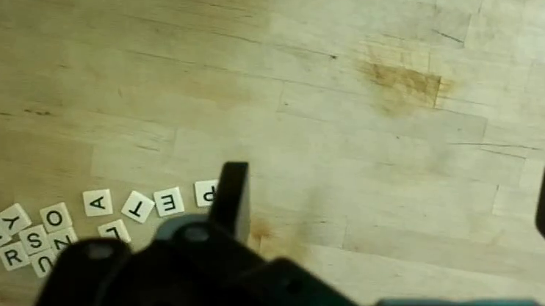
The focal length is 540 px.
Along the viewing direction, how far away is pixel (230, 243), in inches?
4 inches

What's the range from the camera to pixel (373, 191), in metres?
0.39 metres

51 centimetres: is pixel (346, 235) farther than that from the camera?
no

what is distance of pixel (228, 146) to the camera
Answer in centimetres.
39 centimetres

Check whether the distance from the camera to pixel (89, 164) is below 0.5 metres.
yes

